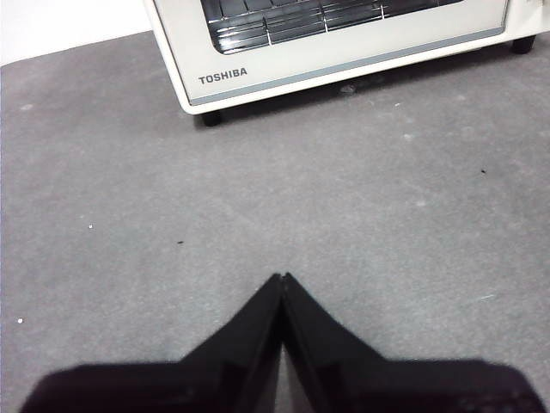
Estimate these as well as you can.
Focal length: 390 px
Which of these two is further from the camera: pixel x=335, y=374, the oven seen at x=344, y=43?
It would be the oven seen at x=344, y=43.
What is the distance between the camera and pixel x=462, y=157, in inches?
Pixel x=462, y=157 sits about 11.5 in away.
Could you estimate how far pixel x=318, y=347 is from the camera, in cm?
8.4 cm from the camera.
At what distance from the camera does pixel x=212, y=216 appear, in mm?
That's 290 mm.
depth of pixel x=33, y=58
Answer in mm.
648 mm, roughly.
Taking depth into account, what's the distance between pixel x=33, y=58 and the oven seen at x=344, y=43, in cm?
They're about 56.4 cm apart.
